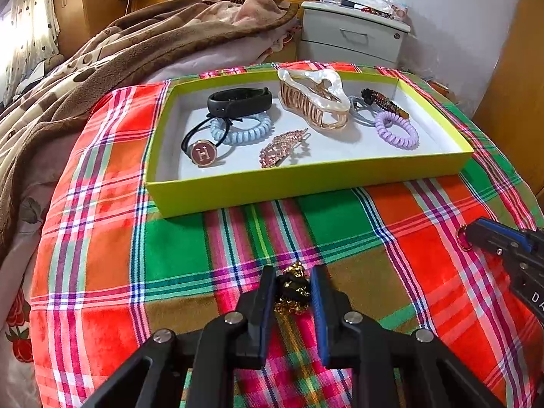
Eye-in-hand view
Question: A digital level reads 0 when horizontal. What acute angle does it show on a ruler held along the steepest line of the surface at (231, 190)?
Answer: ~88°.

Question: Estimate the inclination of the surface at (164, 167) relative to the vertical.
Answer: ~14°.

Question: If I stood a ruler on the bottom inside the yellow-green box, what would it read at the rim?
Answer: ~3.0 cm.

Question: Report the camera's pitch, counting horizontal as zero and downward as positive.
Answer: ~53°.

